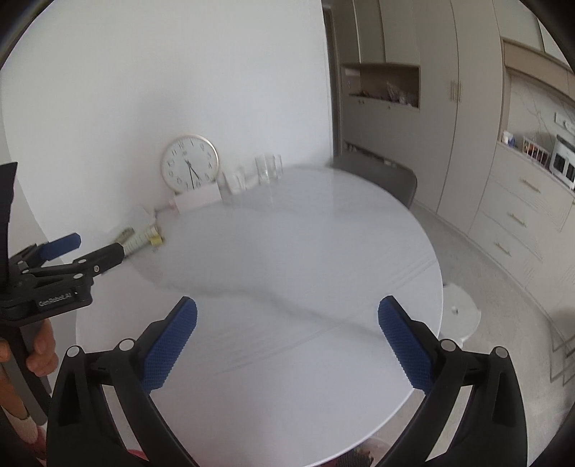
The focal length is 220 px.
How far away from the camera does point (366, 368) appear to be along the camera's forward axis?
0.35 m

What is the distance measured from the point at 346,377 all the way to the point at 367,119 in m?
2.61

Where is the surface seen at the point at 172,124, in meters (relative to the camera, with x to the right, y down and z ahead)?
(-0.468, -0.465, 0.739)

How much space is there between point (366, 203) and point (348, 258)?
0.30 m

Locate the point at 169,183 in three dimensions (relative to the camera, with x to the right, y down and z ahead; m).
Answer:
(-0.506, -0.233, 0.851)

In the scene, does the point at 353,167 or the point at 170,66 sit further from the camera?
the point at 353,167

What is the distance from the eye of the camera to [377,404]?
29.3cm

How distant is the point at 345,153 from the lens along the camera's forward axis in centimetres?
103.3

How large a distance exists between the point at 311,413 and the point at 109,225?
1.09 metres

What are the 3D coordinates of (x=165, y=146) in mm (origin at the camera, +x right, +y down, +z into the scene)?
(-508, -381, 779)

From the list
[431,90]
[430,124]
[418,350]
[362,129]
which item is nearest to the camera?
[418,350]

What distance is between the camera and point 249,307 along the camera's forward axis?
0.50 metres

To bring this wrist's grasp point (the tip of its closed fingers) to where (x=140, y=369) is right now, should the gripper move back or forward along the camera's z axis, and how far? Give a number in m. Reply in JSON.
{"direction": "back", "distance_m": 0.068}

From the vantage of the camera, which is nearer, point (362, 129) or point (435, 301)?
point (435, 301)

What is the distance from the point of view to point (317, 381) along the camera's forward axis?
1.151 feet

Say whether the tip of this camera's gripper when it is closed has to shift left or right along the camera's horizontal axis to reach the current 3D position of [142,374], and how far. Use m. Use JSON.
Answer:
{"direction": "left", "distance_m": 0.057}

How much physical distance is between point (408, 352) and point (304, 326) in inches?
15.53

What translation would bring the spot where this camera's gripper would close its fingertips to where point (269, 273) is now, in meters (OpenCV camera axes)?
(-0.046, 0.059, 0.447)

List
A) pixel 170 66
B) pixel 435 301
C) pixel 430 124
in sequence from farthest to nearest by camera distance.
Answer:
pixel 430 124 > pixel 170 66 > pixel 435 301

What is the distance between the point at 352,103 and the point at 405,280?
8.426ft

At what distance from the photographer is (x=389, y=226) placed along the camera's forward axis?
66.9 centimetres

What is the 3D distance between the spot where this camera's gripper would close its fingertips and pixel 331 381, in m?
0.33

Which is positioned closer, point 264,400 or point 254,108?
point 264,400

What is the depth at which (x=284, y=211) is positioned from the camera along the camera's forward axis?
0.80 metres

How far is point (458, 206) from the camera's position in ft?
5.06

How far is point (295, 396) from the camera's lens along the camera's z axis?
1.087ft

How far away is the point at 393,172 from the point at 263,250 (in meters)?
0.63
